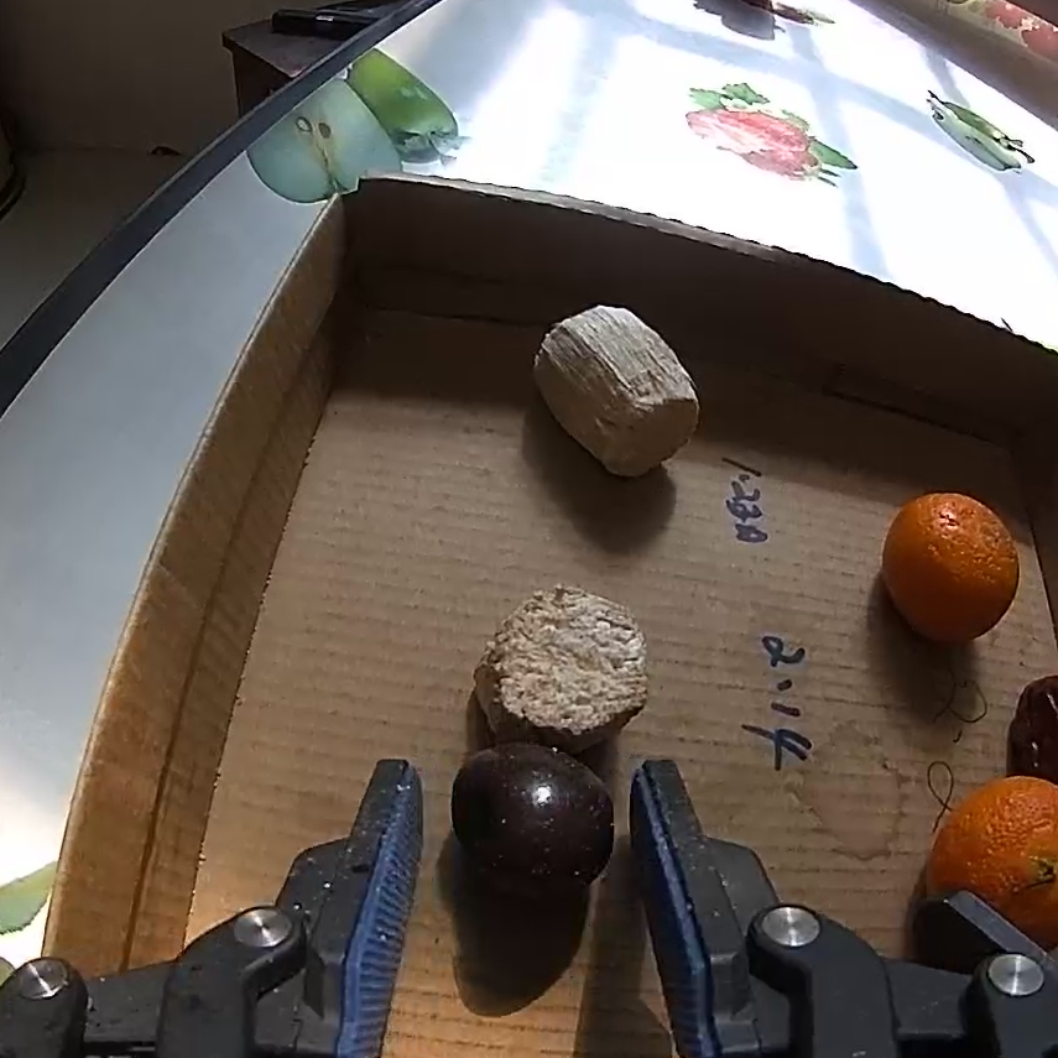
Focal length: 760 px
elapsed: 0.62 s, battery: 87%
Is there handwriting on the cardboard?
Yes, in dark ink.
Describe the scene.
A gripper with blue-lined jaws reaches into a shallow cardboard box, with a shiny dark round fruit between its jaws. The box also holds pale, rough chunks, orange citrus fruits and a dark red item at the right edge. It sits on a sunlit surface printed with fruit pictures.
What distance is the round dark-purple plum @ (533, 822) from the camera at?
In camera coordinates, the round dark-purple plum @ (533, 822) has a depth of 109 mm.
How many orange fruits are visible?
There are two orange fruits.
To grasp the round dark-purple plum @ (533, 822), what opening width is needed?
To grasp the round dark-purple plum @ (533, 822), the gripper must open about 25 mm.
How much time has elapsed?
The elapsed time is 0.62 s.
